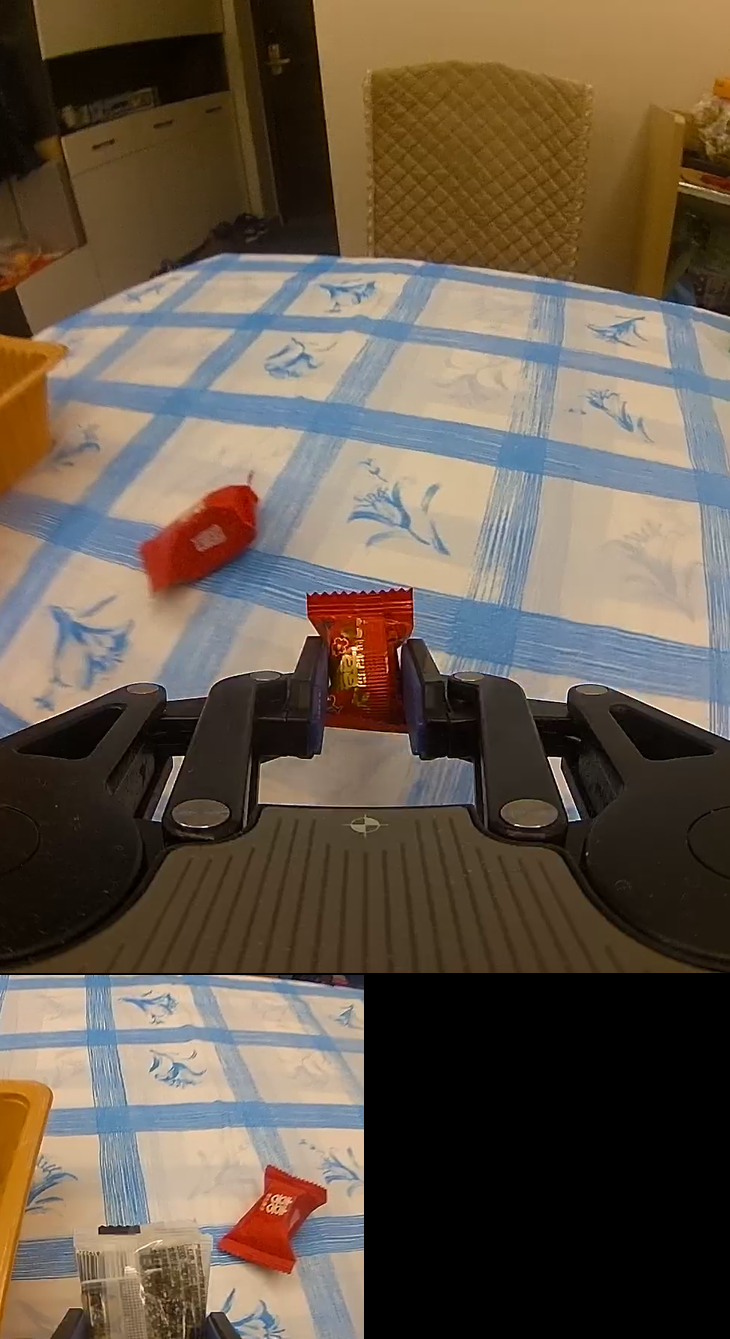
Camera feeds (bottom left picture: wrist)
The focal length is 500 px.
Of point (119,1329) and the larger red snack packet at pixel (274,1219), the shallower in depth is point (119,1329).
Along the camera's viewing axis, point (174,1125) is 37.3 centimeters out.
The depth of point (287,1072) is 44.5 centimeters.
